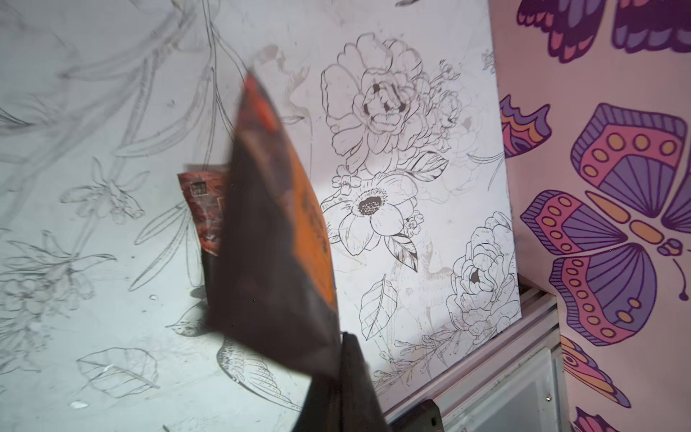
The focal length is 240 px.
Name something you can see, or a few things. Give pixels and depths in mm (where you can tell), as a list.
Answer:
- table [101,274]: 153 mm
- tea bag [277,243]

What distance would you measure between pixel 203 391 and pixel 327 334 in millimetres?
128

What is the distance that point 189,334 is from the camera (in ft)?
0.574

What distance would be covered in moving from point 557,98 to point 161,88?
1.149ft

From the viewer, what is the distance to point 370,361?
9.18 inches

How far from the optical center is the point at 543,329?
31.9 cm

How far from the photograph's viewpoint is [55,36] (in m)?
0.134

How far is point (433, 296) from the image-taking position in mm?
251

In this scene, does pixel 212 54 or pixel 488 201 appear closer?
pixel 212 54

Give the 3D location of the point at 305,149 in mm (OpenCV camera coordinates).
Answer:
(-26, -45, 188)

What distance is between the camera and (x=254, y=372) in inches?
7.66

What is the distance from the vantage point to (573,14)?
0.713ft

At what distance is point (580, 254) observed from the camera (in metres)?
0.277

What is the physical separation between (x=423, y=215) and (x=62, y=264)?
0.871ft

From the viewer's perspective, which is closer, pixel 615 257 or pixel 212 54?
pixel 212 54

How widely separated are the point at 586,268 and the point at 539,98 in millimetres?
187

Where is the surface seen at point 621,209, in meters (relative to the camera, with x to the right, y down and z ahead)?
(0.274, -0.002, 0.235)

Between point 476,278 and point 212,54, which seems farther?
point 476,278
